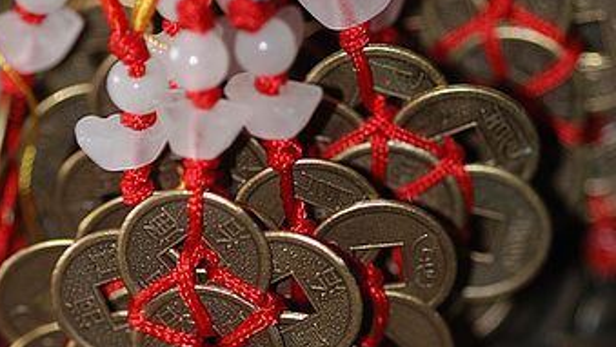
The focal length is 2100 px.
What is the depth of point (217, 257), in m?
0.284
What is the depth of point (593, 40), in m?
0.316
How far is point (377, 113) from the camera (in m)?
0.292
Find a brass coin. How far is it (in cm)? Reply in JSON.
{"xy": [49, 153], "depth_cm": 30.7}
